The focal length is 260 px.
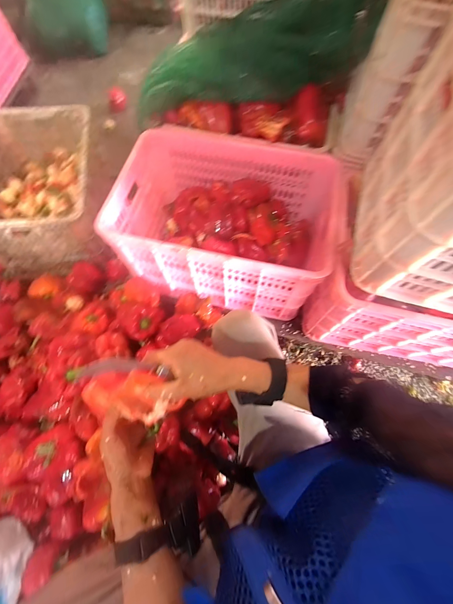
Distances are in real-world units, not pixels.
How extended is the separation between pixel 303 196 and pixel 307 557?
0.768m

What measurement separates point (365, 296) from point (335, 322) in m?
0.111

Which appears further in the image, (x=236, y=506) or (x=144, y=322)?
(x=144, y=322)

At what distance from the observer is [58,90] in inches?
52.04

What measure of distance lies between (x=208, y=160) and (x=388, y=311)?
23.56 inches

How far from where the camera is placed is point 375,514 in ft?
0.723

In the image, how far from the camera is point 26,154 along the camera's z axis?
3.382 ft

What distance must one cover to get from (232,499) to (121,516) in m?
0.191

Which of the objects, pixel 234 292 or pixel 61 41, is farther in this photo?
pixel 61 41

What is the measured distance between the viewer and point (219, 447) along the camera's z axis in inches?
26.23

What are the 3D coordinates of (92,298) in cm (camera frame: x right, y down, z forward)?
(-46.0, -1.2, 88.5)

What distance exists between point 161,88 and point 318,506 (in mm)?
834

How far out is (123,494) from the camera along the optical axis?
0.335 m

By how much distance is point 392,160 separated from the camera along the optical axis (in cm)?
43.4

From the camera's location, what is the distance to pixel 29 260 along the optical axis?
33.62 inches

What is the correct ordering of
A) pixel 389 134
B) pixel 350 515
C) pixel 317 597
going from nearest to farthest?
pixel 317 597, pixel 350 515, pixel 389 134

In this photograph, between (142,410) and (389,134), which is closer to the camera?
(142,410)

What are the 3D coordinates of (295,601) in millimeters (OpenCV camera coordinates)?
(54, 235, 203)

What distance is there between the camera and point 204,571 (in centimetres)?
37.2

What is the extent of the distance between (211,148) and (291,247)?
34.3 centimetres

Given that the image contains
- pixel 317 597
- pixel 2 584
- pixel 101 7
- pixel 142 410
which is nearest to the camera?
pixel 317 597

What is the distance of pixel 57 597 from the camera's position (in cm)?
33.4

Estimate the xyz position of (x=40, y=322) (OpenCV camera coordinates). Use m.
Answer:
(-0.574, 0.063, 0.798)
